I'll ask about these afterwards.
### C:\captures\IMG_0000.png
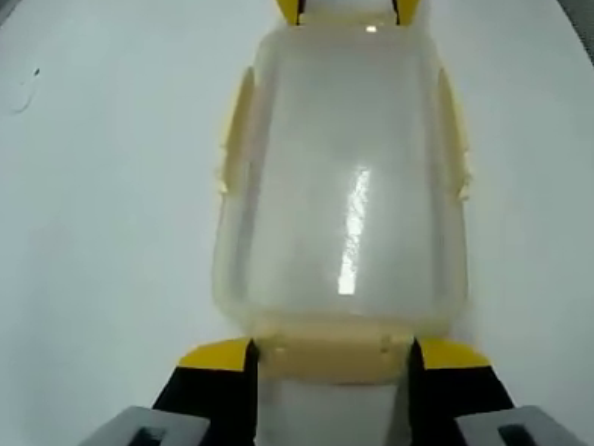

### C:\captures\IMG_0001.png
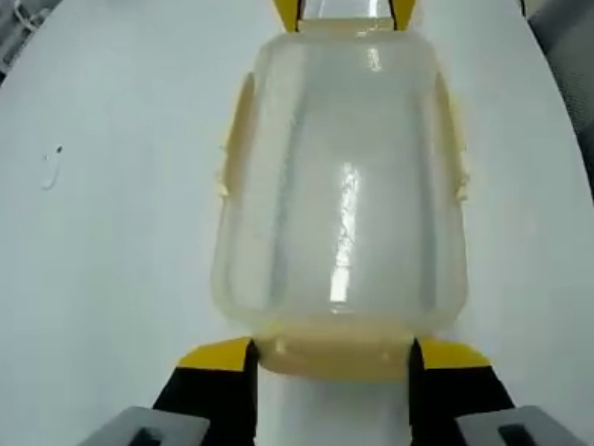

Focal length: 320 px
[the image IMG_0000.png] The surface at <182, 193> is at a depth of 0.179 m.
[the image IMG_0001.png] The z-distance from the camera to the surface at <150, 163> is 0.293 m.
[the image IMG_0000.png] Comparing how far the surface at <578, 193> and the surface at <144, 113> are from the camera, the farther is the surface at <144, 113>.
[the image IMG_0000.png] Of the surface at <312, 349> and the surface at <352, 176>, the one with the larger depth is the surface at <352, 176>.
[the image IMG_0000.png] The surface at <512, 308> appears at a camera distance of 0.124 m.
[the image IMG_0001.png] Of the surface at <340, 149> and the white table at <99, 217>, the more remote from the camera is the white table at <99, 217>.
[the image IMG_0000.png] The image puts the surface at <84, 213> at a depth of 0.195 m.
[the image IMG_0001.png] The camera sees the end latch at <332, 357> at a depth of 0.114 m.
